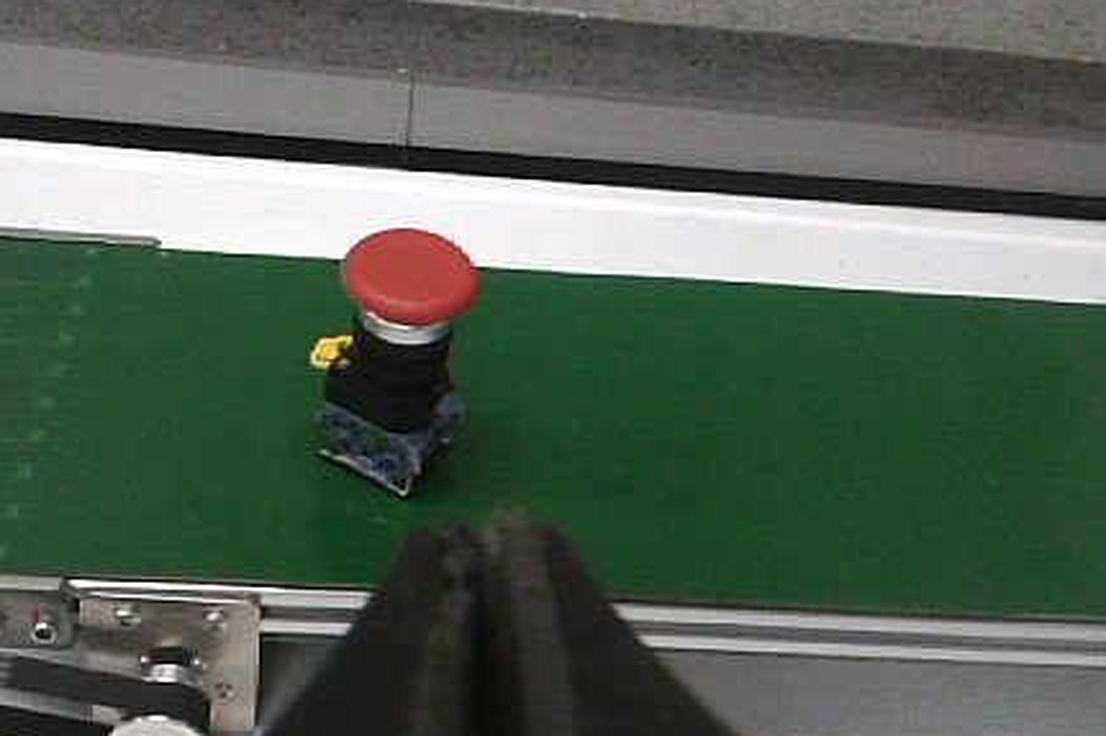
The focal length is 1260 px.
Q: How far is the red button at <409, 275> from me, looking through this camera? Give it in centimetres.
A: 34.4 centimetres.
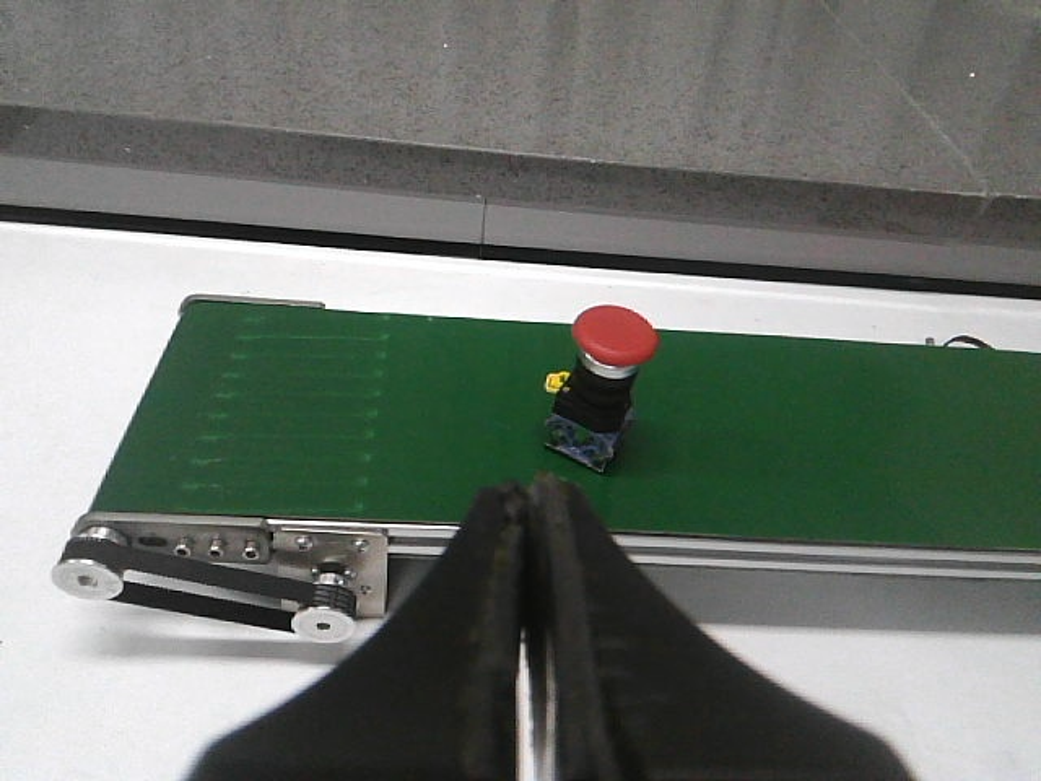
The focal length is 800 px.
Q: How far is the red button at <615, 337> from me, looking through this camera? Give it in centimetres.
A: 34.4 centimetres.
